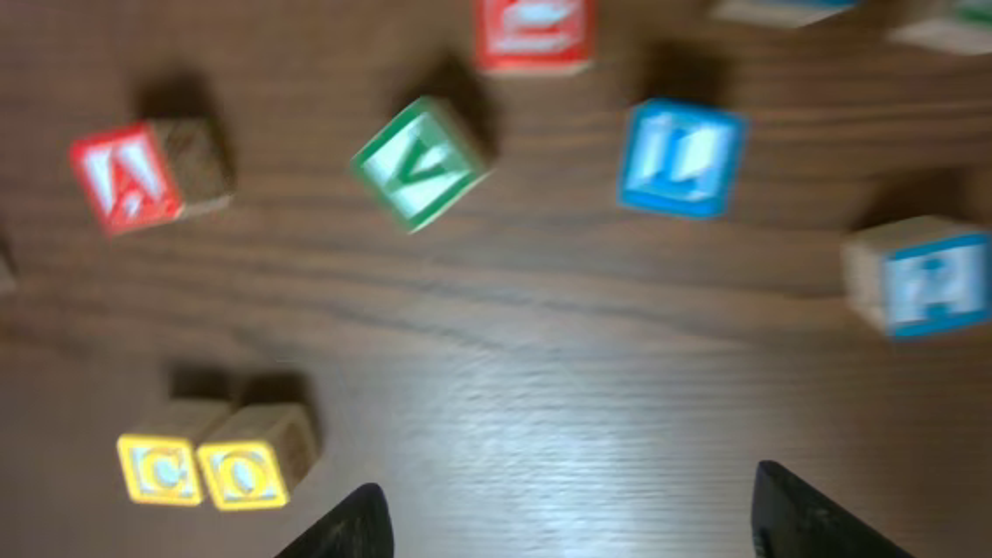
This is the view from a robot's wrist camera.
distance camera the blue block located at column 686, row 140
Answer:
16.7 cm
Does the blue block located at column 686, row 140 fit in 7 cm of space side to side? Answer yes or no.
Answer:
yes
